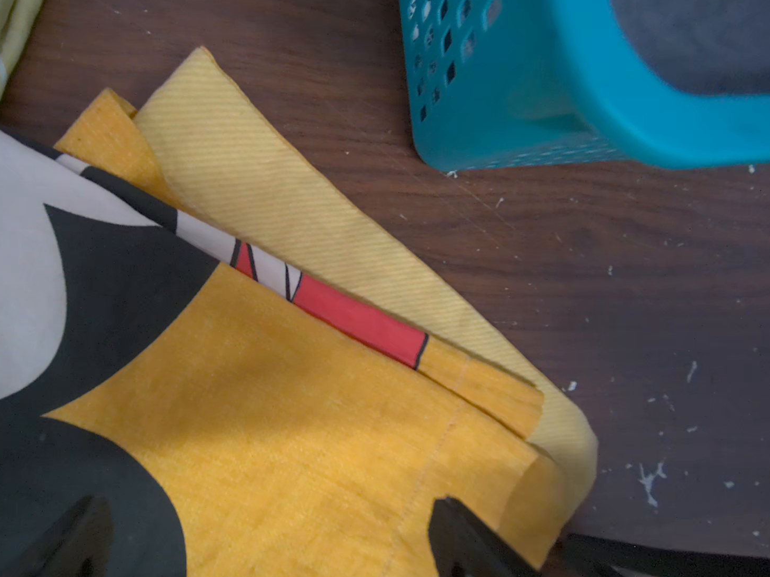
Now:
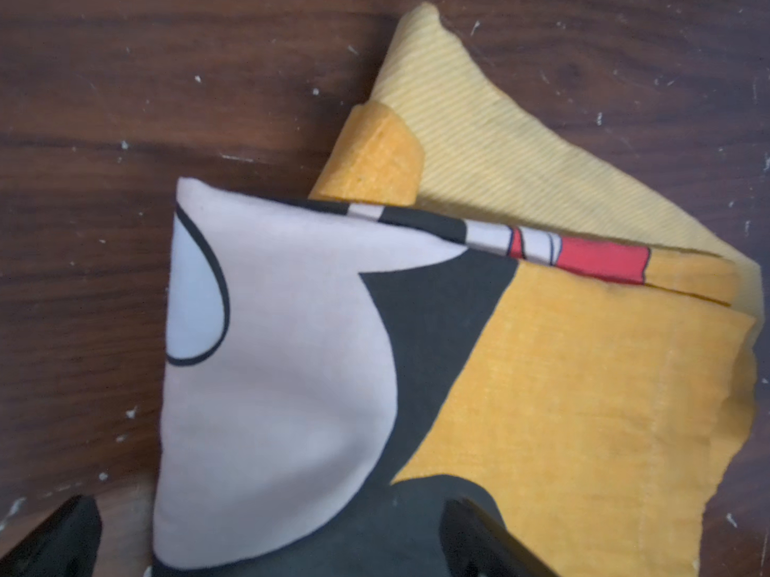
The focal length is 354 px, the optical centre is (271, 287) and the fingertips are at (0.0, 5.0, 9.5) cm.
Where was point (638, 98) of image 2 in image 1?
[648, 256]
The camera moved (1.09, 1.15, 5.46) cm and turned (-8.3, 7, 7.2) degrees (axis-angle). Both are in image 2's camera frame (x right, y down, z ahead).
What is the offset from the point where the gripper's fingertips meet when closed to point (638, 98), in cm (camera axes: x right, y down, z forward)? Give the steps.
Match in image 1: (648, 256)
Lens distortion: small
Corrected for the turn = (648, 256) rotated by (8.3, -7, -7.2) degrees = (566, 169)
Parallax in x = 566 − 638 = -72 px
Pixels from centre = 566 − 271 = 295 px
Depth = (focal length × move right − pixels from centre × move ahead) ÷ parallax = (354 × 1.09 − 295 × 5.46) ÷ (-72) = (385.86 − 1610.7) ÷ (-72) = -1224.84 ÷ (-72) = 17.0 cm
Right of the camera ≈ 17.7 cm
Down from the camera ≈ -8.6 cm
Offset = (right, down, depth) − fingertips = (17.7, -8.6, 17.0) − (0.0, 5.0, 9.5) = (17.7, -13.6, 7.5) cm
If I closed now, would that point be between the fingertips? no
